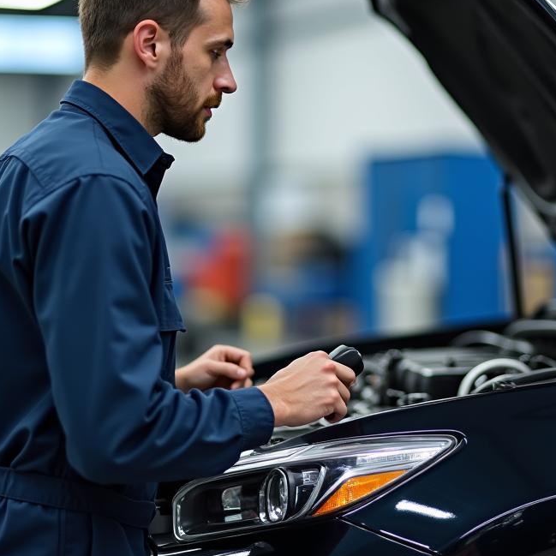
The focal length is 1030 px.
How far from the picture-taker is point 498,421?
5.69 ft

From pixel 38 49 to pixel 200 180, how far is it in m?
5.78

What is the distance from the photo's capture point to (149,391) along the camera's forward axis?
54.4 inches

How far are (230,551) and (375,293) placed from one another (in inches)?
343

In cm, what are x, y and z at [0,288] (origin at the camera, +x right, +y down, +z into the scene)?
(-40, 1, 150)

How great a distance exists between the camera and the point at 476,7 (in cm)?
248

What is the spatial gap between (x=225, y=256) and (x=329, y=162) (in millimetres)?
1943

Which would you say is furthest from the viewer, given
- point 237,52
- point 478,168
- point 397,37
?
point 237,52

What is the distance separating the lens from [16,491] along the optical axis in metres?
1.52

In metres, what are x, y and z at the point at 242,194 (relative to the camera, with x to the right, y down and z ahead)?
(-0.53, -1.24, 15.21)

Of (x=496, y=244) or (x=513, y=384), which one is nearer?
(x=513, y=384)

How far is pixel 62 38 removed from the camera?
10.9 meters

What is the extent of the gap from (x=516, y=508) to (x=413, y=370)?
0.85m

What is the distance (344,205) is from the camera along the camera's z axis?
43.3 feet

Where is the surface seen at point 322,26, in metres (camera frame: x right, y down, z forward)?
(0.57, -3.23, 13.05)

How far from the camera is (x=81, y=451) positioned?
1.38 meters

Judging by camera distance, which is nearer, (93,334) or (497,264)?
(93,334)

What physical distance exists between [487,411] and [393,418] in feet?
0.52

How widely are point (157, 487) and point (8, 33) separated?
10.1 m

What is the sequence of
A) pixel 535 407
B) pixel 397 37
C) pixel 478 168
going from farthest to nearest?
pixel 397 37 → pixel 478 168 → pixel 535 407

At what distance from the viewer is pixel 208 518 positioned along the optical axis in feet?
6.15

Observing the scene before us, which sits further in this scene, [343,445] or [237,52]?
[237,52]

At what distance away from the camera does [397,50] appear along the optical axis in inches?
475
